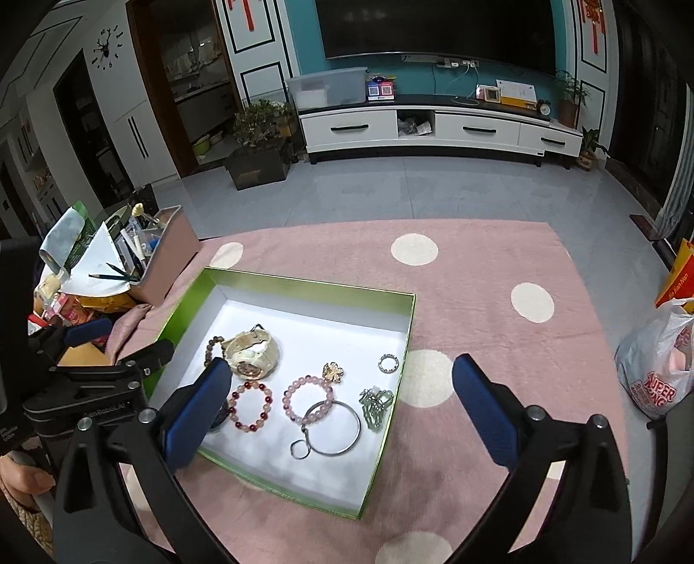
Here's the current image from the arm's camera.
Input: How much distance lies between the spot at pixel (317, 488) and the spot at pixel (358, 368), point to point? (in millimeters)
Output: roughly 139 mm
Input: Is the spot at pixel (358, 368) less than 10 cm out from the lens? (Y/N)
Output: N
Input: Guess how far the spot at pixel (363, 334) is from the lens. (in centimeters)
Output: roughly 31.0 cm
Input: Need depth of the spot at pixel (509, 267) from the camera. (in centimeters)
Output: roughly 34.3 cm
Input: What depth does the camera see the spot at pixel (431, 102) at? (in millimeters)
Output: roughly 1304 mm
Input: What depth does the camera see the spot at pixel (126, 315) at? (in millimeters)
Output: roughly 361 mm
